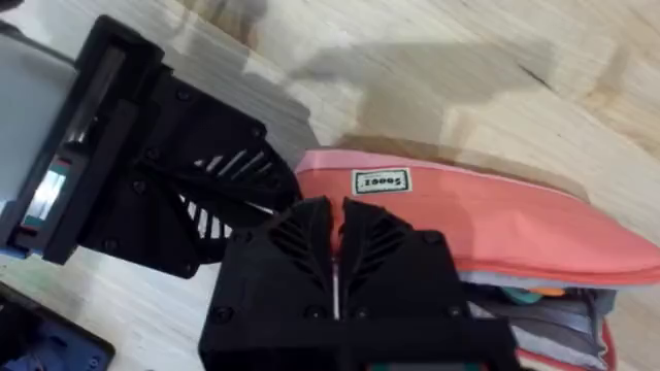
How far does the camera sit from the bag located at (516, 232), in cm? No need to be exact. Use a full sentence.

From the viewpoint of this photo, the bag located at (516, 232) is 21 centimetres away.

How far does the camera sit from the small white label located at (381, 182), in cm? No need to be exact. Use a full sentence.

From the viewpoint of this photo, the small white label located at (381, 182) is 22 centimetres away.

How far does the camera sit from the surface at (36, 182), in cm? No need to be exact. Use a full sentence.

From the viewpoint of this photo, the surface at (36, 182) is 14 centimetres away.

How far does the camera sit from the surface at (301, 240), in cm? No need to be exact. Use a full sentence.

From the viewpoint of this photo, the surface at (301, 240) is 17 centimetres away.

